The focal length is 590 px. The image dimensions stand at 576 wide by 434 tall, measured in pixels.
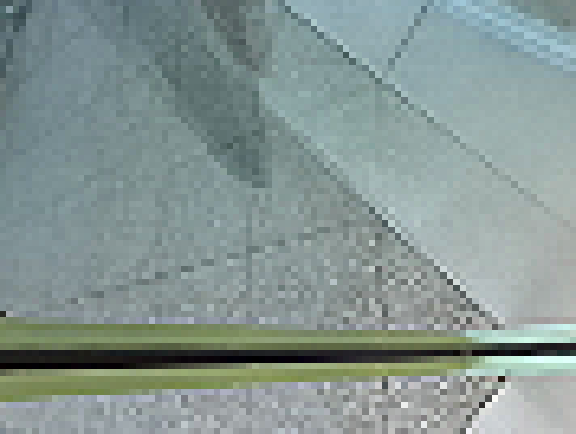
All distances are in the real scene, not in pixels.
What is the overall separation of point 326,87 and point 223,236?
461mm

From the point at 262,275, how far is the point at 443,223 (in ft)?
1.581

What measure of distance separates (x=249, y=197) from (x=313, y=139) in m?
0.231

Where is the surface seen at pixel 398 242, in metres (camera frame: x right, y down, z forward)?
(0.223, 0.053, 1.166)

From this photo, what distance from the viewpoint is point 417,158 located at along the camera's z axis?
3.877 ft

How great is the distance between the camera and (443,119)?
1153 millimetres

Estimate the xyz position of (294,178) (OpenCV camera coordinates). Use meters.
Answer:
(0.019, -0.092, 1.398)

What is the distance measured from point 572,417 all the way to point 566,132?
62.5cm

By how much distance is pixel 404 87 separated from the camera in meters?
1.239

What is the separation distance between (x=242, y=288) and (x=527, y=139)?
75.5cm

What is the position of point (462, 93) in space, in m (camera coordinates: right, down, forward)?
(0.350, -0.248, 1.132)

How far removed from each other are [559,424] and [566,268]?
0.451 m

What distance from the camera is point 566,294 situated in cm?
93.4

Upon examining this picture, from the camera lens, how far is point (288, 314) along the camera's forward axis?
4.328 feet

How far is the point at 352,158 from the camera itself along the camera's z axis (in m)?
1.294

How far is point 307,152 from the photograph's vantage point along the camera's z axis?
138.5 cm

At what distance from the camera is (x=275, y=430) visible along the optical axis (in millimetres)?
1274

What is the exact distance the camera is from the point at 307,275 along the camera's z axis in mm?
1302
